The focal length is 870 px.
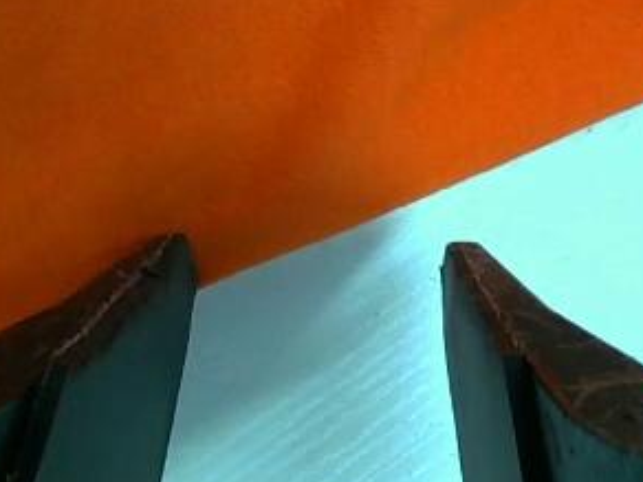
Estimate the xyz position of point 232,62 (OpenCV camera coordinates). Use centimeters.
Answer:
(-1.5, -3.0, 14.3)

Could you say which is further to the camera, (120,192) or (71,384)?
(120,192)

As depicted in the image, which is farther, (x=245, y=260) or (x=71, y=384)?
(x=245, y=260)

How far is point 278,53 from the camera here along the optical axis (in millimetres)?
145

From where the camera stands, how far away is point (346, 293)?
0.554ft

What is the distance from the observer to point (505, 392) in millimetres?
90

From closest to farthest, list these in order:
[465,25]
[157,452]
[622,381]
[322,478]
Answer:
[622,381], [157,452], [465,25], [322,478]

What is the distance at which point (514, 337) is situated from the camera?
99 millimetres

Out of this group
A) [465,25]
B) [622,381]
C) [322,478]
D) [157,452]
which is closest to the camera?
[622,381]

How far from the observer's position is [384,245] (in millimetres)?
168

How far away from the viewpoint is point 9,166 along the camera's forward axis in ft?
0.448

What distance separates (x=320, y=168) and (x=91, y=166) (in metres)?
0.039

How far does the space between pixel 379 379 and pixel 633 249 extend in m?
0.064

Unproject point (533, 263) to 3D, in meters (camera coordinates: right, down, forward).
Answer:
(0.045, 0.004, 0.182)

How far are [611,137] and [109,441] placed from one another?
0.398 feet

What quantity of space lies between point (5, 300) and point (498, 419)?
0.282ft

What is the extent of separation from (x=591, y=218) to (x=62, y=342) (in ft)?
0.402

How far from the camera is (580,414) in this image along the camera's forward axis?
0.246 ft

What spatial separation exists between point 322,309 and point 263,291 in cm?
1.3

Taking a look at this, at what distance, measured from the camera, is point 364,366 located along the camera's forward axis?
176 millimetres

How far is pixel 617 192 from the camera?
18.4 cm

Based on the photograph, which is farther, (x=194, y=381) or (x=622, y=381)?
(x=194, y=381)

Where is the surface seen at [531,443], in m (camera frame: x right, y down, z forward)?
(0.019, 0.018, 0.079)
